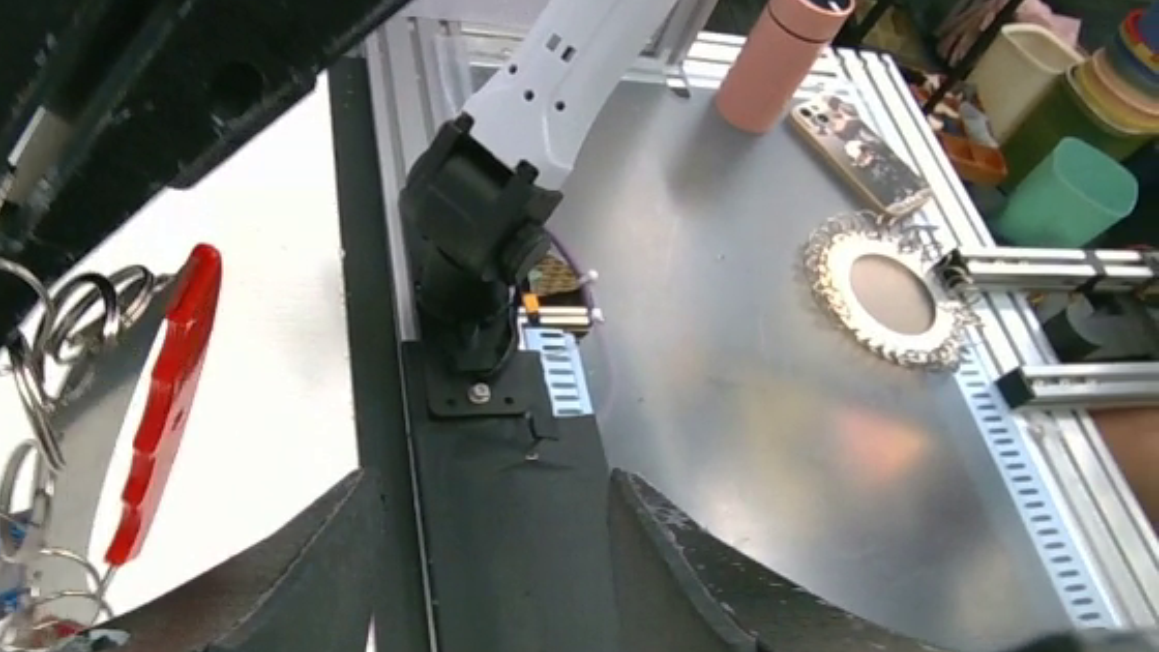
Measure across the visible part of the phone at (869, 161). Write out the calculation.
Real size ≈ 14.7 cm
Edges: (809, 101), (916, 208)
Size in the image = √((916 - 809)² + (208 - 101)²) = 151 px
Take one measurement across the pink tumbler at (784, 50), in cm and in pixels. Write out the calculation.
Real size ≈ 6.0 cm
Edges: (751, 31), (810, 65)
Size in the image = √((810 - 751)² + (65 - 31)²) = 68 px
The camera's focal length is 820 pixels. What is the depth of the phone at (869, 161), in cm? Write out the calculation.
Distance from the camera = focal length × real size / size in the image = 820 × 14.7 / 151 = 79.8 cm
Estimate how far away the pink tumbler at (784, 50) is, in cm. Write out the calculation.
Distance from the camera = focal length × real size / size in the image = 820 × 6.0 / 68 = 72.4 cm
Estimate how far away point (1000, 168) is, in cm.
215.9
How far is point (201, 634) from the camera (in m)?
0.076
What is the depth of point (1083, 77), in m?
2.079
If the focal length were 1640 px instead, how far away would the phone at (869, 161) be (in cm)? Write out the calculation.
Distance from the camera = focal length × real size / size in the image = 1640 × 14.7 / 151 = 159.7 cm
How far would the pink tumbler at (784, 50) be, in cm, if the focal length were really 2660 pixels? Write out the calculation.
Distance from the camera = focal length × real size / size in the image = 2660 × 6.0 / 68 = 234.7 cm
